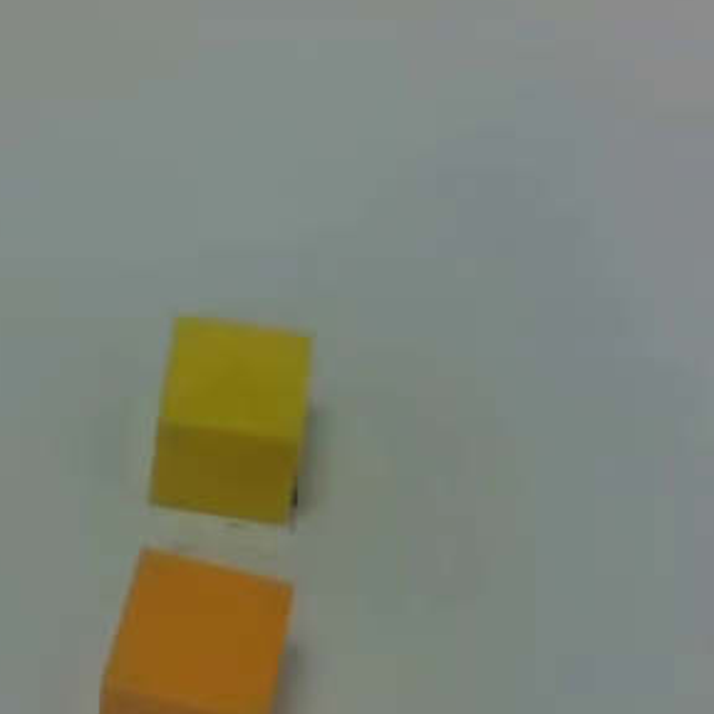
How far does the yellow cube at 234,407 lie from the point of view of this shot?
412 mm
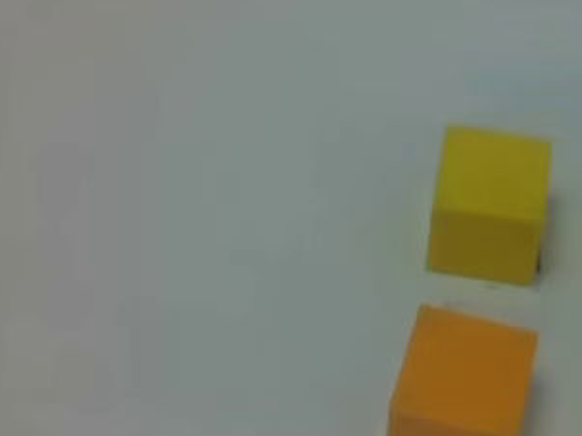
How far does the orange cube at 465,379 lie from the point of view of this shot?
369 mm
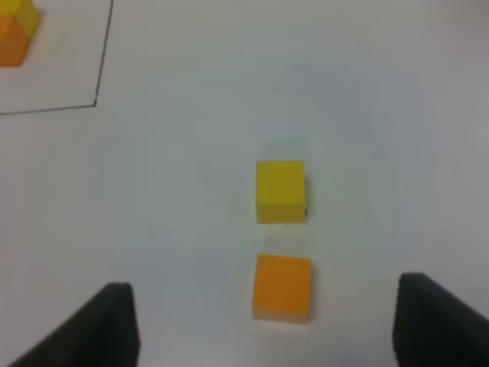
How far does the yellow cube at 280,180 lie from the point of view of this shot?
374 mm
